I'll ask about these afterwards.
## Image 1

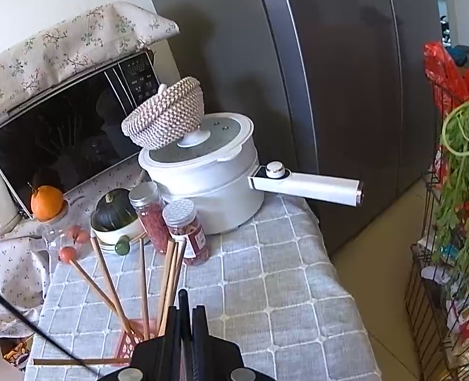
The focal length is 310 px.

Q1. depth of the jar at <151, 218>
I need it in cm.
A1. 55.9cm

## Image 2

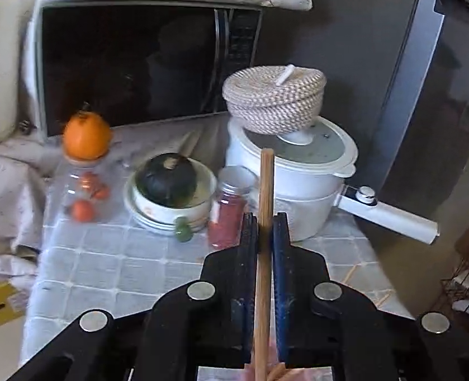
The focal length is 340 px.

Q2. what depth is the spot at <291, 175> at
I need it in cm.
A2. 53.0cm

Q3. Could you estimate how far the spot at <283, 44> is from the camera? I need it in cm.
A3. 86.7cm

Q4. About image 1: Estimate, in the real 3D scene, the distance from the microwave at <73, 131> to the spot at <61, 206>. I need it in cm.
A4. 18.5cm

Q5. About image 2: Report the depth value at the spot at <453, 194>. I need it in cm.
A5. 147.5cm

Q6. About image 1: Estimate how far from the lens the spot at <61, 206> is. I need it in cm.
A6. 60.4cm

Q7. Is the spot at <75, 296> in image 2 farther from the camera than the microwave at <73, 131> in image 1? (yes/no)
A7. No

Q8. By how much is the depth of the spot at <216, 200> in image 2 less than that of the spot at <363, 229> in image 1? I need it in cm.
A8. 40.6cm

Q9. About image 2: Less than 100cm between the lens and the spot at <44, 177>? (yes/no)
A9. Yes

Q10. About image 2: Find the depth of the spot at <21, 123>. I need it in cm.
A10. 60.7cm

